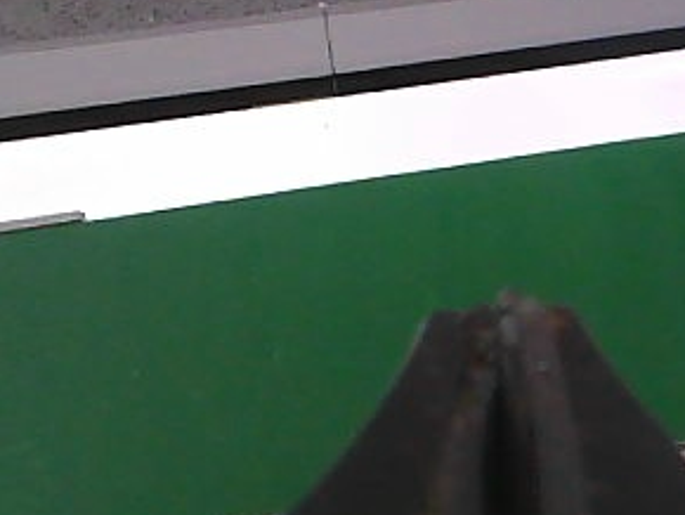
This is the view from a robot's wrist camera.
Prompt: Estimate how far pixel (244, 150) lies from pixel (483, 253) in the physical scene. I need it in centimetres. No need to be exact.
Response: The vector from pixel (483, 253) to pixel (244, 150) has a length of 22 centimeters.

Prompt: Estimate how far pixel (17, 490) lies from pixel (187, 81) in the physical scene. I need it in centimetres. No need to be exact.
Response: The vector from pixel (187, 81) to pixel (17, 490) has a length of 30 centimeters.

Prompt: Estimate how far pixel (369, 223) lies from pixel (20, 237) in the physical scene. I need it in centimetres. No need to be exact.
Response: The vector from pixel (20, 237) to pixel (369, 223) has a length of 13 centimeters.

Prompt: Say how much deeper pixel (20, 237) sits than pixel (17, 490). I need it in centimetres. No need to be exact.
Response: Compared with pixel (17, 490), pixel (20, 237) is farther from the lens by 9 centimeters.

